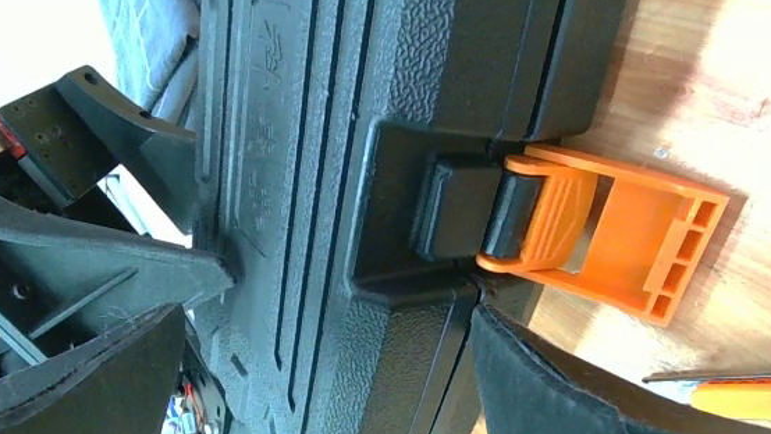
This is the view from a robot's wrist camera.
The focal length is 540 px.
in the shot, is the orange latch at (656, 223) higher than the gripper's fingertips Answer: yes
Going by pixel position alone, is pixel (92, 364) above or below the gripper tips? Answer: below
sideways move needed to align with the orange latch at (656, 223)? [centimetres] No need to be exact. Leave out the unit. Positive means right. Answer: 8
